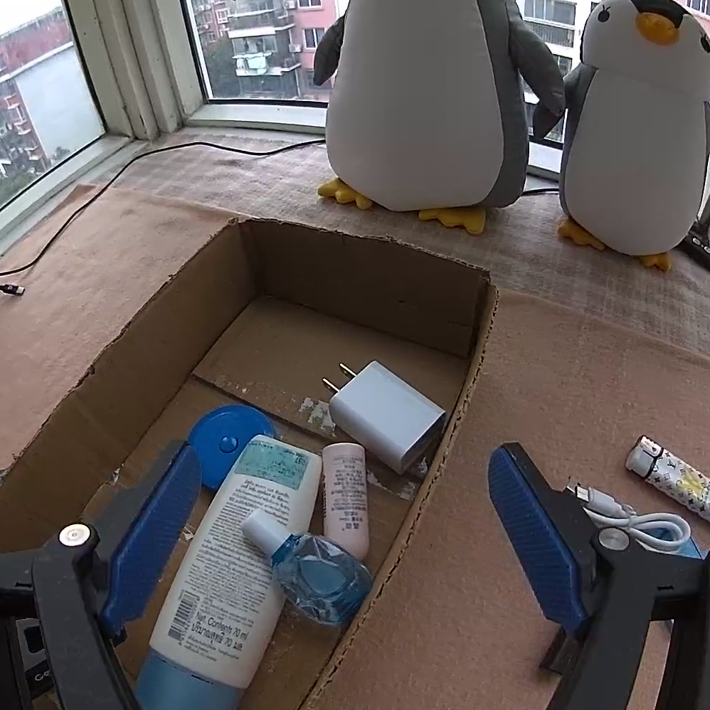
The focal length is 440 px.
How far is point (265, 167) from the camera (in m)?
0.45
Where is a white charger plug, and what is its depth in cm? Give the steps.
Position in the image: (378, 408)
Edge pixels: (355, 440), (401, 379)
Size in pixels = √((401 - 355)² + (440 - 379)²) = 76 px
Real size ≈ 3.7 cm
Distance from the camera = focal length · real size / size in pixels = 440 · 3.7 / 76 = 21.4 cm
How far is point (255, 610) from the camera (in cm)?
14.5
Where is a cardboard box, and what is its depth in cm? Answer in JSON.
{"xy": [263, 314], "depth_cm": 28.6}
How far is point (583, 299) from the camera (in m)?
0.28
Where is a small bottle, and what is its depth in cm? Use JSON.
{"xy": [319, 575], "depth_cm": 14.8}
